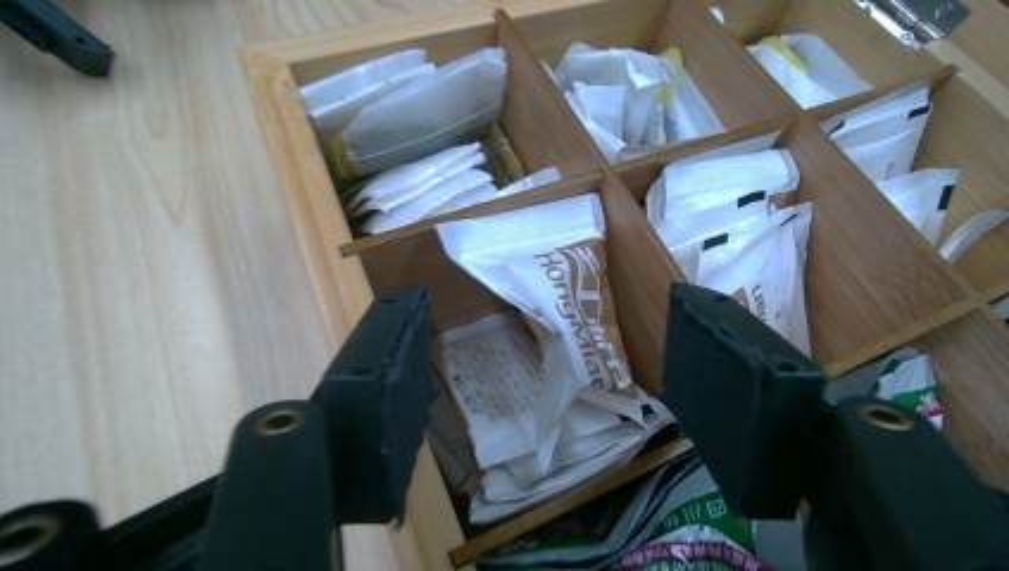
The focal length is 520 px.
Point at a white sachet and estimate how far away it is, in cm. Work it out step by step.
Pixel: (391, 136)
Opposite edges: (337, 160), (505, 76)
Apparent size = sqrt((505 - 337)^2 + (160 - 76)^2) = 188 px
Real size ≈ 6.1 cm
Distance = focal length * real size / apparent size = 520 * 6.1 / 188 = 16.9 cm
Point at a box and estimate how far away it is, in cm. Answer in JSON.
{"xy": [891, 298], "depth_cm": 14.6}
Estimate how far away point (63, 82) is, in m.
0.236
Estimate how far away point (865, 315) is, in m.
0.153
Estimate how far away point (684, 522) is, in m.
0.105
